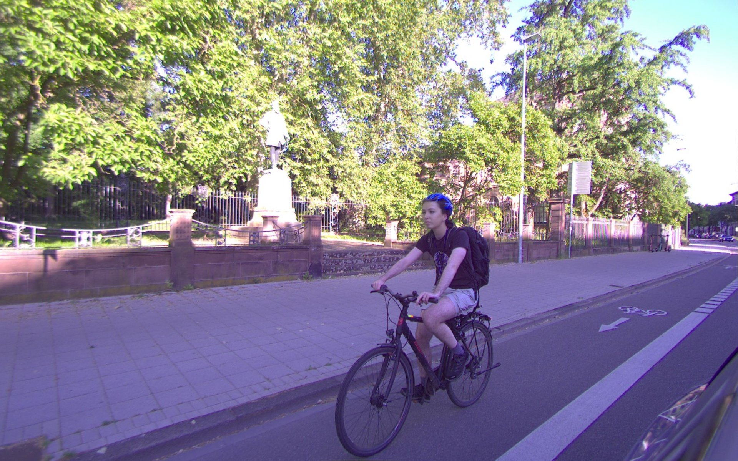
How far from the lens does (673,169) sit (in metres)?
29.4

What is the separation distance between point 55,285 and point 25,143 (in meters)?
3.64

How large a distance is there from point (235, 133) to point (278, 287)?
313 centimetres

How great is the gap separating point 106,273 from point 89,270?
250mm

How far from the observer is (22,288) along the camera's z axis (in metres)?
5.76

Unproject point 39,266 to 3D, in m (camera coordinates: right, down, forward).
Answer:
(-4.99, 0.60, 5.87)

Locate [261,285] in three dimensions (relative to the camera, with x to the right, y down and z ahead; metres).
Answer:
(-2.11, 1.18, 7.89)

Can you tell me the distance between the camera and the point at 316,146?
23.5m

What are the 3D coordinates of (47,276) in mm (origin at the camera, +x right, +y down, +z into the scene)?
(-4928, 751, 5946)

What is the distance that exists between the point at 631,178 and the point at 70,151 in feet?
114

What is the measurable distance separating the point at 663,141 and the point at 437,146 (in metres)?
19.4

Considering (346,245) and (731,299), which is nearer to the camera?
(731,299)

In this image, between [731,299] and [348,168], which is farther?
[348,168]

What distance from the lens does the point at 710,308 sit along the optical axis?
24.8 ft

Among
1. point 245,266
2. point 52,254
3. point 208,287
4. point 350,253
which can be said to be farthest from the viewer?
point 350,253

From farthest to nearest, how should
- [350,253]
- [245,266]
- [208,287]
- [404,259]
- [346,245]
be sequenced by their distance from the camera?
[346,245] > [350,253] > [245,266] > [208,287] > [404,259]

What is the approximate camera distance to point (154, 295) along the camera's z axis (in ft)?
21.6

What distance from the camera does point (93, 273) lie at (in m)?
6.33

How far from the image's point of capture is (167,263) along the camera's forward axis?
23.1 ft

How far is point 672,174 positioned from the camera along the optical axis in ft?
87.0

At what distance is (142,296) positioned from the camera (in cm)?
644

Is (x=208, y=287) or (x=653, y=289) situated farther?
(x=653, y=289)

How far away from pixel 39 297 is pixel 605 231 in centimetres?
2504
